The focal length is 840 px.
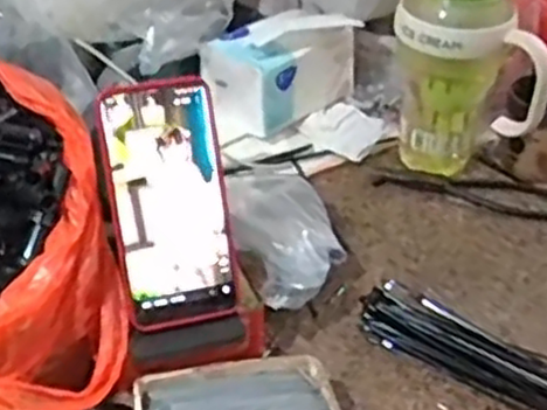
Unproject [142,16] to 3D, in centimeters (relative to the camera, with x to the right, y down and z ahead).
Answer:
(-13.7, -19.6, 87.0)

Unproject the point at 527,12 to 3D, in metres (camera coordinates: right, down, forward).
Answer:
(0.286, -0.217, 0.953)

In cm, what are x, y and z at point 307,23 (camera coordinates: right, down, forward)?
(3.4, -18.1, 84.1)

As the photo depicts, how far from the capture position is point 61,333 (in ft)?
1.765

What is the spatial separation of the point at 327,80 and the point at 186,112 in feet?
1.181

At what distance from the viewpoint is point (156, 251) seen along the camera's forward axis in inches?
22.30

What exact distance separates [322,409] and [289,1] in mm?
573

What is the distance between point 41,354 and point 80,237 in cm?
7.9

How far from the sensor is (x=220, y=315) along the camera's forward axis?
0.589 meters

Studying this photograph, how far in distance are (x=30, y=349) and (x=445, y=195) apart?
1.470 ft

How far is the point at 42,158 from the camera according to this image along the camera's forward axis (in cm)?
57.5

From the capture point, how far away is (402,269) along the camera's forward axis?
0.734 meters

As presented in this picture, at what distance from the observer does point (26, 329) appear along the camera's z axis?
1.690 ft

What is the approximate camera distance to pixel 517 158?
91.6 centimetres

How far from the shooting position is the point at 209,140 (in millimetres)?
571

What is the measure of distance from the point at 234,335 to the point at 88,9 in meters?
0.479

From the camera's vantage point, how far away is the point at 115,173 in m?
0.557
